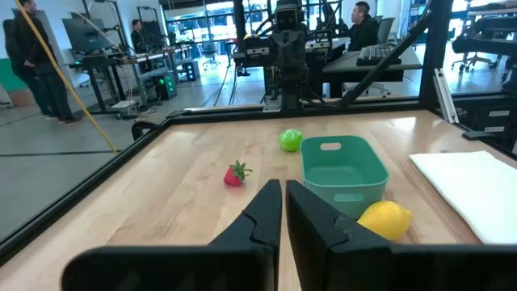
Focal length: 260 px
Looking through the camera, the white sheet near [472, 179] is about 14.5 in away.
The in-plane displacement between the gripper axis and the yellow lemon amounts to 4.8 in to the right and 4.3 in down.
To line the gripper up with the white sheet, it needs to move 11.5 in to the right.
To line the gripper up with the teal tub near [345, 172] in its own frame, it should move 5.1 in to the right and 5.1 in down.
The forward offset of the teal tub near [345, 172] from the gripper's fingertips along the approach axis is 11.6 in.
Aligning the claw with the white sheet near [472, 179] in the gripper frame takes 11.5 in to the right and 4.4 in down.
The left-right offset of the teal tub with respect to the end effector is 5.1 in to the right.
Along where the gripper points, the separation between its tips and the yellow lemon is 5.5 in.
